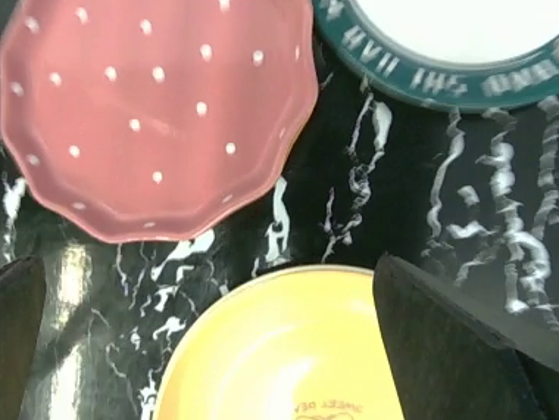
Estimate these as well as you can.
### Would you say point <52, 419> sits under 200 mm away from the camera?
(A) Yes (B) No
B

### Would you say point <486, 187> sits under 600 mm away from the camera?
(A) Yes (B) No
A

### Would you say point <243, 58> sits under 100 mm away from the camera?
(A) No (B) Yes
A

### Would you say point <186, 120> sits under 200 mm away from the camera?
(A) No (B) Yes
A

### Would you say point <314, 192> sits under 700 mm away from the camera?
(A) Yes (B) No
A

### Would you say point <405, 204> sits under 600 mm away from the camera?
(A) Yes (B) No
A

